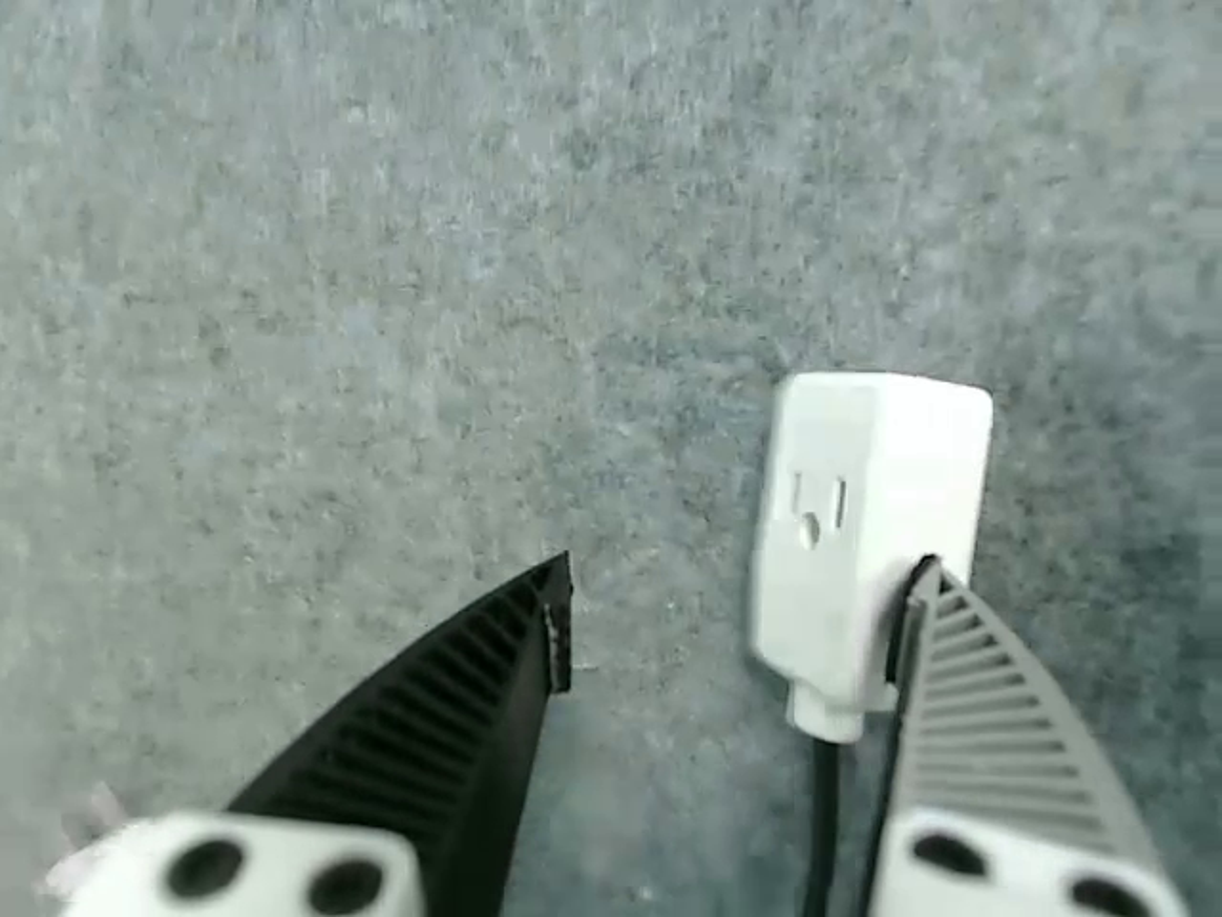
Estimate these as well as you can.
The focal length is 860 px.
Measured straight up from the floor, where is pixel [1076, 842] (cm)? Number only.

7

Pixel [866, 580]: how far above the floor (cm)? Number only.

2

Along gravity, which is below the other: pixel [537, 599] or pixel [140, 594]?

pixel [140, 594]

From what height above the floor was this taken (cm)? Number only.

15

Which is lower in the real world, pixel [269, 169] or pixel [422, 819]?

pixel [269, 169]

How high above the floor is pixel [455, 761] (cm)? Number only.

8

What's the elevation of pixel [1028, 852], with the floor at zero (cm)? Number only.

7

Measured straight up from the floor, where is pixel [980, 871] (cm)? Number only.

7

